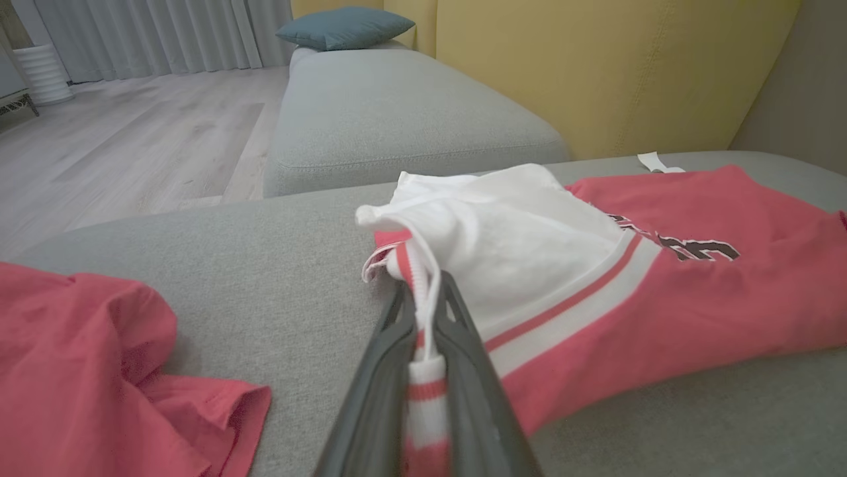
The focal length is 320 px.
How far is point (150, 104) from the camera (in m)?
2.03
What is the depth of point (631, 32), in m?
0.49
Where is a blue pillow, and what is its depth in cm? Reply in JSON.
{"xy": [351, 27], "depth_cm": 134.6}
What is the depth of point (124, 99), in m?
2.13
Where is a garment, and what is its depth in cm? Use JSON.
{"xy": [104, 418], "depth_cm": 11.9}
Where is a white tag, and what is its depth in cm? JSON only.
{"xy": [648, 158], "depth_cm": 39.8}
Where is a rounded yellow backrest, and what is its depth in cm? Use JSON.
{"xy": [639, 73], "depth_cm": 50.0}
